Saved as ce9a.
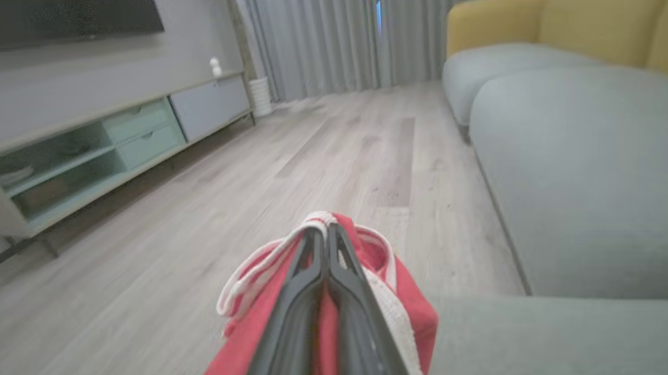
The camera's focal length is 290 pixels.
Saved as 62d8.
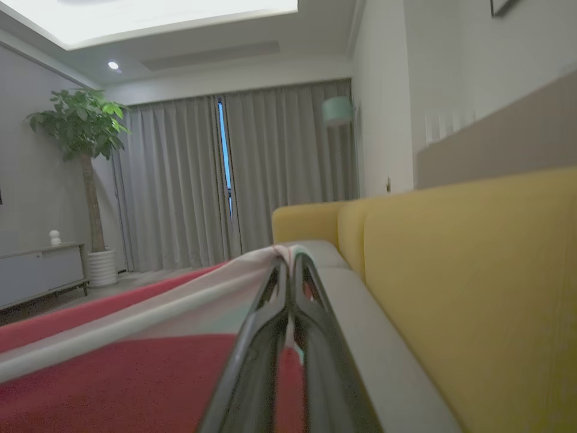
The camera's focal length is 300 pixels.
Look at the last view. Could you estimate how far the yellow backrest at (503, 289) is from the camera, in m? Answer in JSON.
{"result_m": 0.36}

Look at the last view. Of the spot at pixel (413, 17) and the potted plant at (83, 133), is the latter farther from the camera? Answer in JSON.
{"result": true}

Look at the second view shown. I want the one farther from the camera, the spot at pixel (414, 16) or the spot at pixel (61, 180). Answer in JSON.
{"result": "spot at pixel (61, 180)"}

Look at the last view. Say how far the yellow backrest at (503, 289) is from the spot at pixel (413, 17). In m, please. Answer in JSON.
{"result_m": 1.66}

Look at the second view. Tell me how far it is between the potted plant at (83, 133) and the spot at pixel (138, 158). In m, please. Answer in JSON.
{"result_m": 0.84}

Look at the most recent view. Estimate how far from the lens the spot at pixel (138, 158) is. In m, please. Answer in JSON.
{"result_m": 3.64}

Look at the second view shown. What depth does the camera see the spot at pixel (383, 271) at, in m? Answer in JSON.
{"result_m": 0.99}

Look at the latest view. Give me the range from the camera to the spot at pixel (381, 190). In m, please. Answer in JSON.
{"result_m": 2.27}

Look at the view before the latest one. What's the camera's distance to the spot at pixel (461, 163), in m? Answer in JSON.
{"result_m": 1.35}

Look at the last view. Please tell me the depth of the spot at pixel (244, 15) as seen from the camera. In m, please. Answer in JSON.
{"result_m": 2.61}

